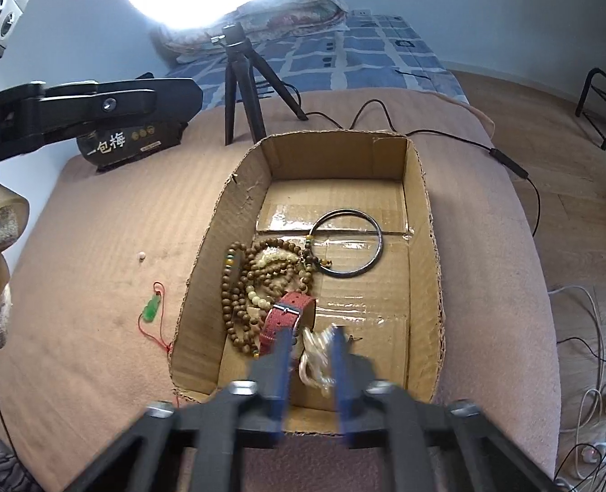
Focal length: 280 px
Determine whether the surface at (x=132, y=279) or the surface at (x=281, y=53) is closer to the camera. The surface at (x=132, y=279).
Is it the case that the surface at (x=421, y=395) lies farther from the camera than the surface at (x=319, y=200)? No.
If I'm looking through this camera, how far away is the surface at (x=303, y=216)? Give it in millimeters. 288 mm.
